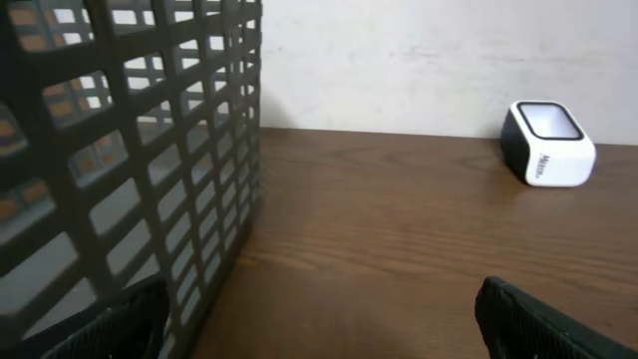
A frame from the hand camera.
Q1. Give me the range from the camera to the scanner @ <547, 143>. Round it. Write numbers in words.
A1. Sixteen inches.

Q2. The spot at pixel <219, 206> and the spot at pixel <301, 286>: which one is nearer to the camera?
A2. The spot at pixel <219, 206>.

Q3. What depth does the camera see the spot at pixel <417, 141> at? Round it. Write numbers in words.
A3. Twenty-two inches.

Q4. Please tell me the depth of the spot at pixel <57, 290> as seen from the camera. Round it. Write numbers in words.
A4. Four inches.

